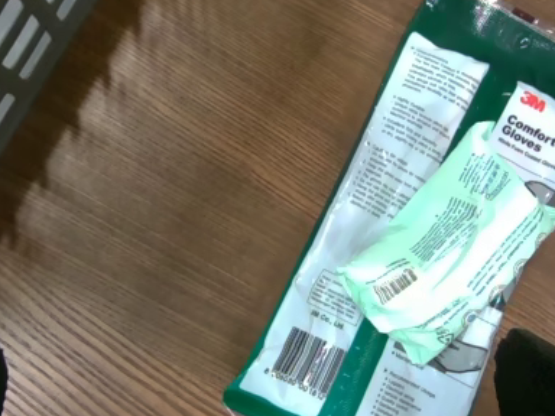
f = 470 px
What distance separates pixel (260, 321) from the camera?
28.8 centimetres.
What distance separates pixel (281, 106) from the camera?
29.2 centimetres.
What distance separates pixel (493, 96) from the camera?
29.0 centimetres.
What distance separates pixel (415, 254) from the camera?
25.2 centimetres.
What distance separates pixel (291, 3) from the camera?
29.5 centimetres.
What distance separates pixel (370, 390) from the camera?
27.9 centimetres.
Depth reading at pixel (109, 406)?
27.9 centimetres.
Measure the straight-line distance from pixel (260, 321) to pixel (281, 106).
13.3 centimetres.
